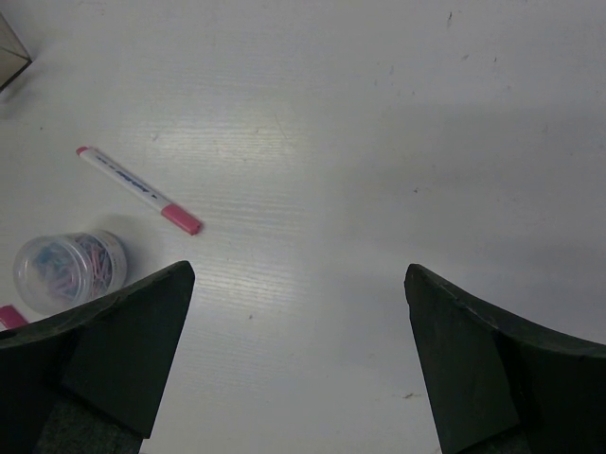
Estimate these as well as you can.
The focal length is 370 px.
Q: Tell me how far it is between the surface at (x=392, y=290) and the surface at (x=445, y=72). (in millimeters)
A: 167
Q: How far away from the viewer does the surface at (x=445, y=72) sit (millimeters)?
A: 269
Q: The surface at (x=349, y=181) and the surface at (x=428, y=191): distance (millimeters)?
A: 59
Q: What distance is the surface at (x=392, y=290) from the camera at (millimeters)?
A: 287
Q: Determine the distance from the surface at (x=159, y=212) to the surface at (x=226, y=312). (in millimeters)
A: 100
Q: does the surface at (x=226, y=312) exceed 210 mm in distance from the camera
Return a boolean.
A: True
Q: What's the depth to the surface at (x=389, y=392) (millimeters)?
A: 292
